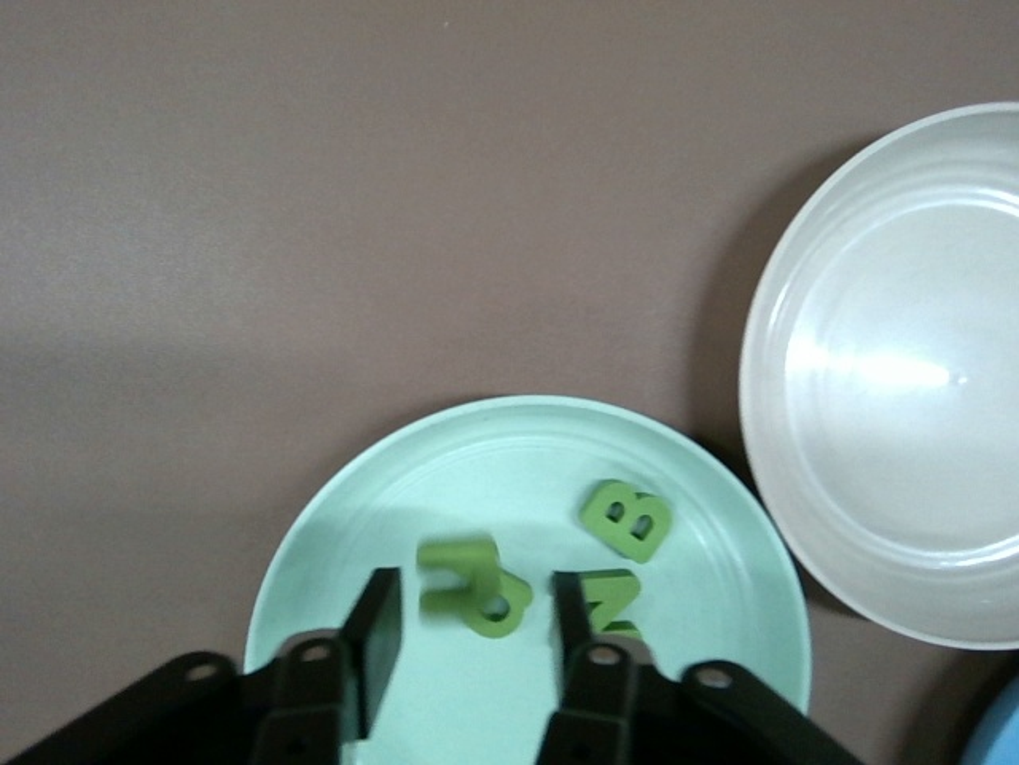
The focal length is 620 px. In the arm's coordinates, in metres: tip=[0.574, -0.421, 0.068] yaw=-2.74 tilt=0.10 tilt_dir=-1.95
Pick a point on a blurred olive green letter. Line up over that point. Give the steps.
Blurred olive green letter: at (473, 582)
Where the gripper would land: (475, 555)
Error right in the image ≈ -0.001 m
Error up in the image ≈ -0.010 m
Image right, in the arm's axes = (cos(yaw), sin(yaw)) = (cos(-2.74), sin(-2.74)) = (-0.920, -0.391)
Image up, in the arm's axes = (-sin(yaw), cos(yaw)) = (0.391, -0.920)
Move = error right × image right + error up × image up = -0.001 × (-0.920, -0.391) + (-0.010) × (0.391, -0.920) = (-0.003, 0.010) m
New position = tip + move = (0.574, -0.421) + (-0.003, 0.010) = (0.571, -0.411) m
Length of the move = √((-0.003)² + 0.010²) = 0.010 m
Already lined up (within 0.02 m)? 0.010 < 0.02, so yes
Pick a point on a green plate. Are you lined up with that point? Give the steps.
Green plate: at (398, 510)
Where the gripper would land: (475, 555)
Error right in the image ≈ -0.027 m
Error up in the image ≈ 0.017 m
Image right, in the arm's axes = (cos(yaw), sin(yaw)) = (cos(-2.74), sin(-2.74)) = (-0.920, -0.391)
Image up, in the arm's axes = (-sin(yaw), cos(yaw)) = (0.391, -0.920)
Move = error right × image right + error up × image up = -0.027 × (-0.920, -0.391) + 0.017 × (0.391, -0.920) = (0.031, -0.005) m
New position = tip + move = (0.574, -0.421) + (0.031, -0.005) = (0.605, -0.426) m
Length of the move = √(0.031² + (-0.005)²) = 0.031 m
Lined up (within 0.02 m)? 0.031 ≥ 0.02, so no
